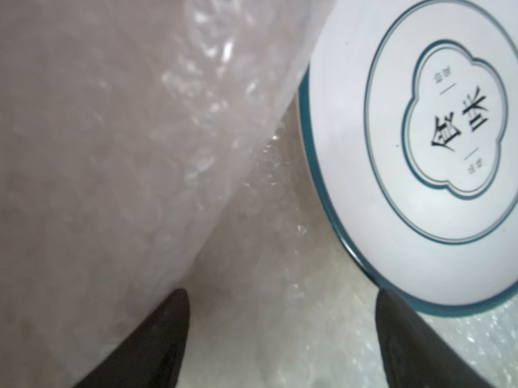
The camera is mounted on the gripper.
Q1. Which side of the frame should the arm head for if it wants to avoid the round plate @ (444, 107): left or right?
A1. left

Q2. In which direction, right or left, would the round plate @ (444, 107) travel across the frame if it were taken away from the middle?
A2. right

